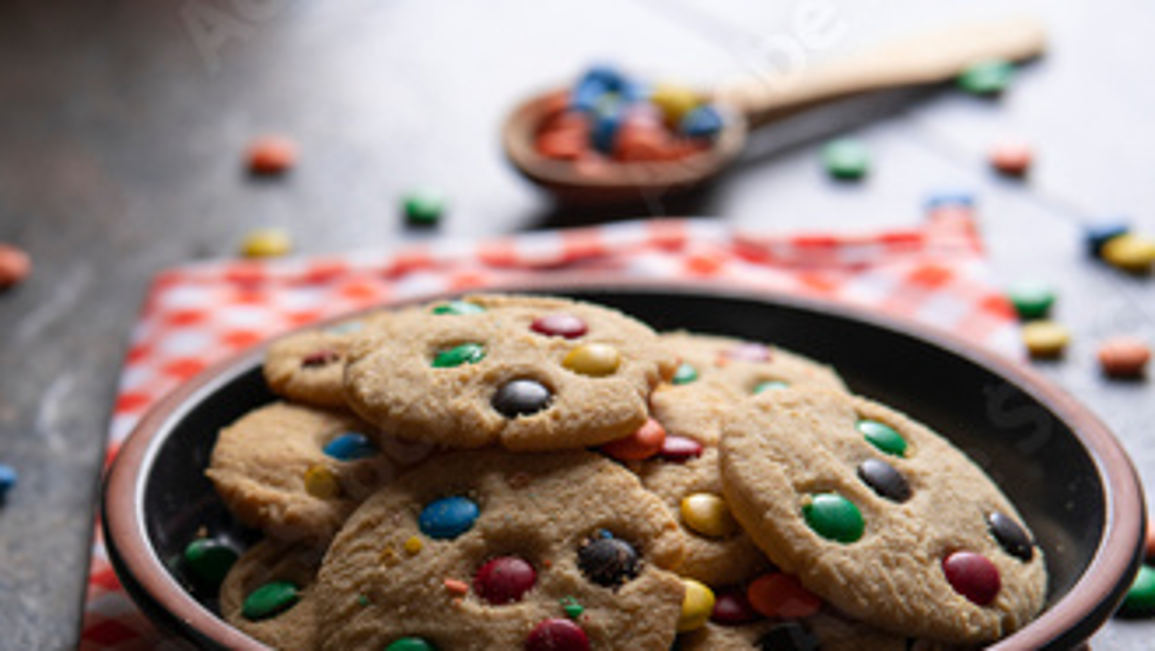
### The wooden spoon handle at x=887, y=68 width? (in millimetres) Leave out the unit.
14

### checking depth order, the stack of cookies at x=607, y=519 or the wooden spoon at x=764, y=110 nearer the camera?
stack of cookies

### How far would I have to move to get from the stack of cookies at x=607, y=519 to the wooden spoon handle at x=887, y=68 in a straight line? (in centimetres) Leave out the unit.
36.7

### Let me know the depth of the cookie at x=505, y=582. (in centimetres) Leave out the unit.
56.5

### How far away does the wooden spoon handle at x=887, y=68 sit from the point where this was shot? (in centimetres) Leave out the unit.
88.3

